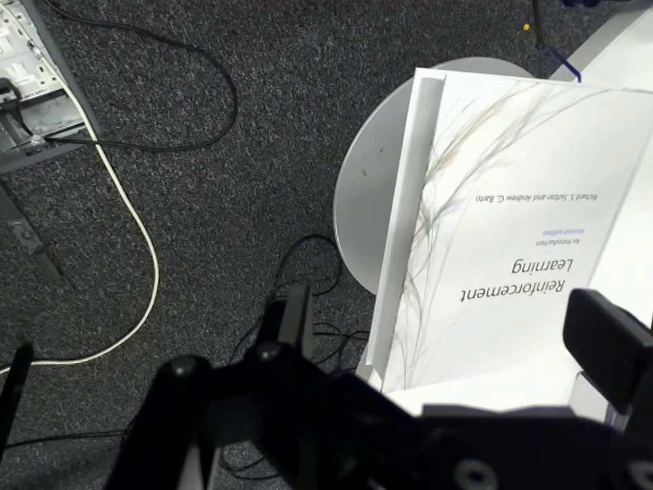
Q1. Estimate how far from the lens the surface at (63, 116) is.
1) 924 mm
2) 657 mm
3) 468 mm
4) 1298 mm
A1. 1

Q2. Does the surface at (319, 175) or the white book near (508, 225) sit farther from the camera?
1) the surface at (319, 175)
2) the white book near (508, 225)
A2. 1

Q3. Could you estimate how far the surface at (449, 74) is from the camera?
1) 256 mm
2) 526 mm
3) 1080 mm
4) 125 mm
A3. 1

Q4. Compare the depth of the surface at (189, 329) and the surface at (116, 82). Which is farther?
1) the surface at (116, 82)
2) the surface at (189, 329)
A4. 2

